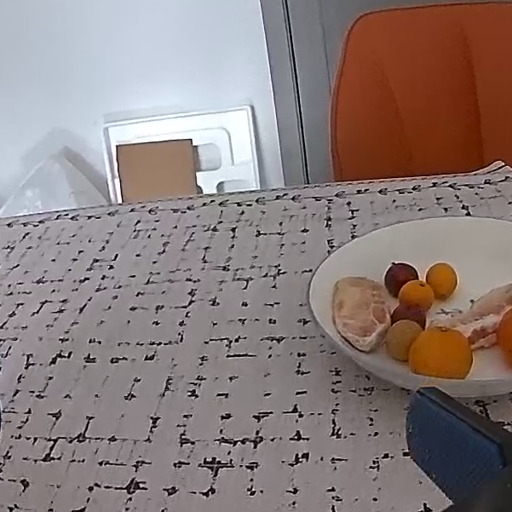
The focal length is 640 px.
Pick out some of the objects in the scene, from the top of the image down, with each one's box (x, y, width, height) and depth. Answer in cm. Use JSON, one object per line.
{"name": "brown cardboard box", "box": [116, 139, 83, 64], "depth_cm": 193.9}
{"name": "orange fruit", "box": [423, 262, 35, 38], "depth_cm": 42.6}
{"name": "raw chicken piece", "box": [332, 277, 59, 76], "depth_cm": 40.4}
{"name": "orange fruit", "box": [398, 279, 37, 30], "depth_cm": 41.3}
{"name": "orange fruit", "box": [408, 327, 65, 52], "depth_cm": 33.5}

